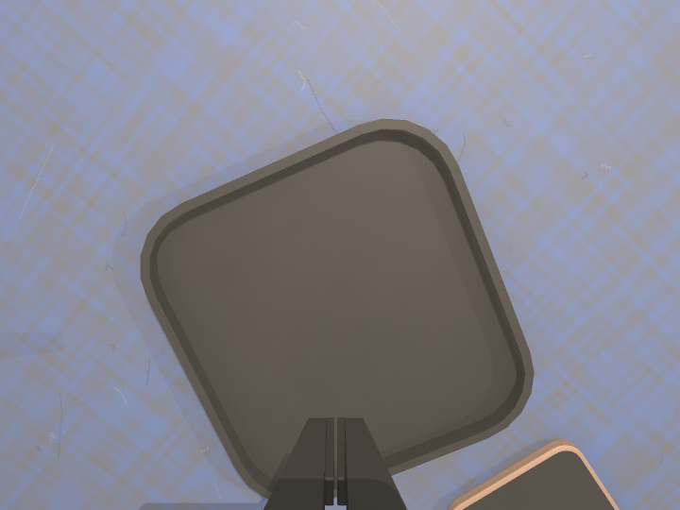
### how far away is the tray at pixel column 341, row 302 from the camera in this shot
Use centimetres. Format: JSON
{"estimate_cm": 23.9}

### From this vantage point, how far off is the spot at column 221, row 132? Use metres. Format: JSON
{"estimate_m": 0.227}

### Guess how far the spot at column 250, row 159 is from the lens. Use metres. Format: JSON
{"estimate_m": 0.229}

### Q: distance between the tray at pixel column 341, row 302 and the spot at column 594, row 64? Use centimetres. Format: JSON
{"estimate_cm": 15.4}

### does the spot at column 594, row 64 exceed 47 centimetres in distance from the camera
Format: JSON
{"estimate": false}

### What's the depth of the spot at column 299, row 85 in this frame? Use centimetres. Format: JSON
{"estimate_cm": 22.4}

